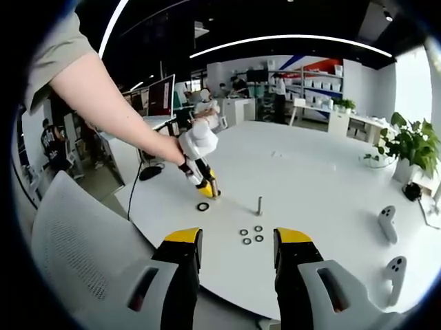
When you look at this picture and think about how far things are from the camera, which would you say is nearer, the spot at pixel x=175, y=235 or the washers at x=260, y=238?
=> the spot at pixel x=175, y=235
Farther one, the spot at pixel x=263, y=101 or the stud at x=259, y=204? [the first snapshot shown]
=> the spot at pixel x=263, y=101
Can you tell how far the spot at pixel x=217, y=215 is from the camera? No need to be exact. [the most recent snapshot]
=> about 14in
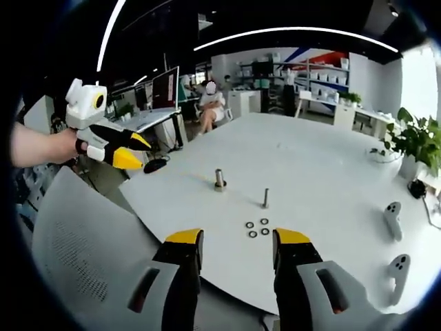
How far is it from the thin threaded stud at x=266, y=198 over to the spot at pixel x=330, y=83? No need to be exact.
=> about 212in
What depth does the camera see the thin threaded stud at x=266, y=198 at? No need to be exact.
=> about 13in
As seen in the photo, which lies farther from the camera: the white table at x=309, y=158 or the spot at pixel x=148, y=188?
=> the white table at x=309, y=158
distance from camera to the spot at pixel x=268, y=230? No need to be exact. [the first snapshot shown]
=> about 12in
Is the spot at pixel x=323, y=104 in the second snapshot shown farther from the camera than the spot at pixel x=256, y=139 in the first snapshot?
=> yes
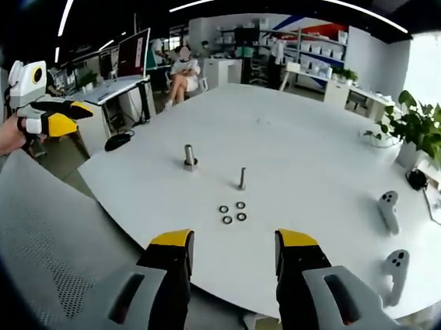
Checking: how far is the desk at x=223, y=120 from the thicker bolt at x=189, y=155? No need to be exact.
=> about 12in
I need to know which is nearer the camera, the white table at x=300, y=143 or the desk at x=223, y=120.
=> the white table
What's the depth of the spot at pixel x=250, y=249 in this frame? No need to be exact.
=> about 10in
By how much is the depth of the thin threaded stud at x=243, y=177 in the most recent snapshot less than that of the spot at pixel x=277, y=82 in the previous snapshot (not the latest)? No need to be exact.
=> 159in
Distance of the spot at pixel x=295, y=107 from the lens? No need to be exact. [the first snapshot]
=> about 101in
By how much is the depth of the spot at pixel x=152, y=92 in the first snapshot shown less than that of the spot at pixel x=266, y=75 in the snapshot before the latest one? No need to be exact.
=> 109in
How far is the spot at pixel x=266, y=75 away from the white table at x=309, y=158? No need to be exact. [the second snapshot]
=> about 158in
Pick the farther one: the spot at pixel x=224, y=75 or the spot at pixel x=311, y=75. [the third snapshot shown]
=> the spot at pixel x=224, y=75
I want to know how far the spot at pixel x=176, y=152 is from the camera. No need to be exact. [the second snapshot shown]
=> about 26in
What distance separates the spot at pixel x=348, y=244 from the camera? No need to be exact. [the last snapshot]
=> about 9in
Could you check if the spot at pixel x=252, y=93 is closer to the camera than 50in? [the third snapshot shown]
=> yes
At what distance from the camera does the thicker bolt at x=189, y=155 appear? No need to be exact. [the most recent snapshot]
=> about 15in
